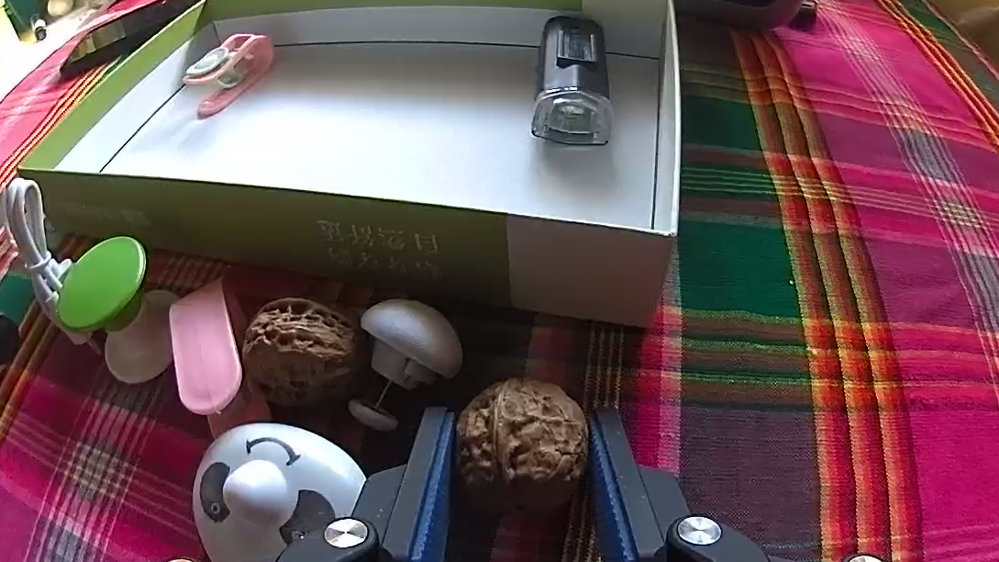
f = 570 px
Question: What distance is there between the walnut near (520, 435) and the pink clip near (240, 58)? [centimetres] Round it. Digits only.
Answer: 22

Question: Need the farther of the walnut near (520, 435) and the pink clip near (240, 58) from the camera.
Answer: pink clip

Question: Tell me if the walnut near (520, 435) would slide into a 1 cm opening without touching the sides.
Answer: no

